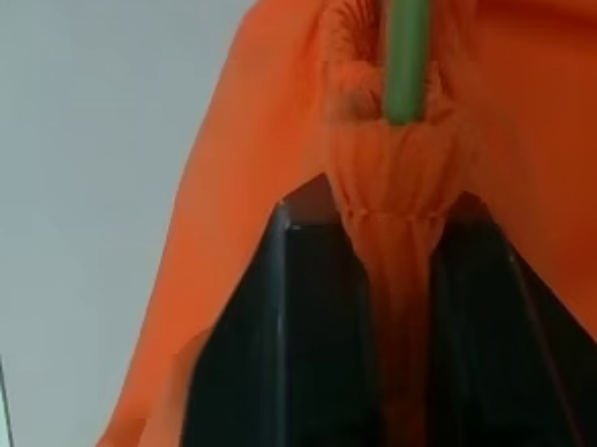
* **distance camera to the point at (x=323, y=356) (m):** 0.065
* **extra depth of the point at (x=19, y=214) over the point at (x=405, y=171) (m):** 0.253
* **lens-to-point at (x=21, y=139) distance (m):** 0.333
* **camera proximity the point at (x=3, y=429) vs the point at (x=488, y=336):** point at (x=488, y=336)
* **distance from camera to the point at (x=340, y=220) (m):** 0.073
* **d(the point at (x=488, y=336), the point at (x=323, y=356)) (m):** 0.014
